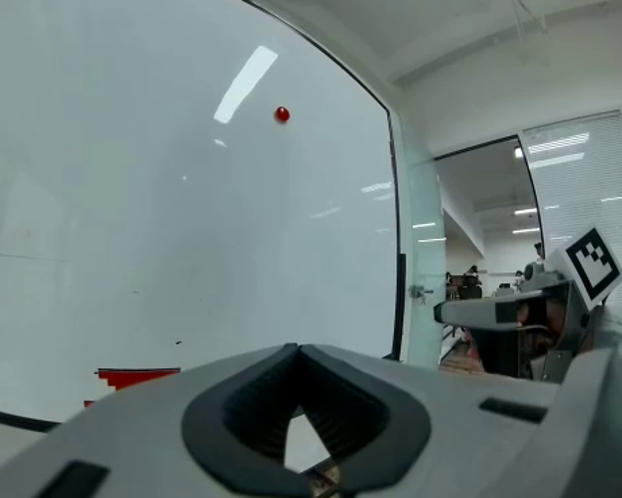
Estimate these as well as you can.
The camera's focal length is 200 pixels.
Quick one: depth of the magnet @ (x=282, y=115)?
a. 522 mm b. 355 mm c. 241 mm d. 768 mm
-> b
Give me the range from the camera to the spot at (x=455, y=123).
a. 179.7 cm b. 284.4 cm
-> a
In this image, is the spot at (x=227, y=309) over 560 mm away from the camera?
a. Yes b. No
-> b
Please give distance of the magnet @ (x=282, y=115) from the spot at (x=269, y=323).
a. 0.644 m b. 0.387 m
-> b
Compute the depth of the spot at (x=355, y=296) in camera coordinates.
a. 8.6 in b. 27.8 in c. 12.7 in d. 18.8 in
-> d
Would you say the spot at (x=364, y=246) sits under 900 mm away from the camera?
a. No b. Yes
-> b
